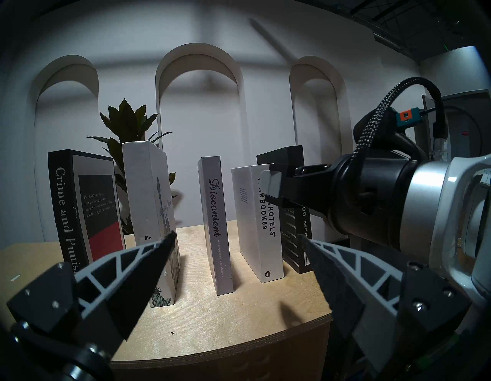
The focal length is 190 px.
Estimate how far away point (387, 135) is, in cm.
13.3
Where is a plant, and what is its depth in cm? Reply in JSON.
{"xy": [130, 125], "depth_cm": 120.0}
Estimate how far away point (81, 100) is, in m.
1.460
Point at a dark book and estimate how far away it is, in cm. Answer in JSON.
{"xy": [82, 181], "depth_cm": 27.0}
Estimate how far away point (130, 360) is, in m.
0.177
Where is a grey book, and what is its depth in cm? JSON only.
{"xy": [208, 166], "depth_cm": 29.4}
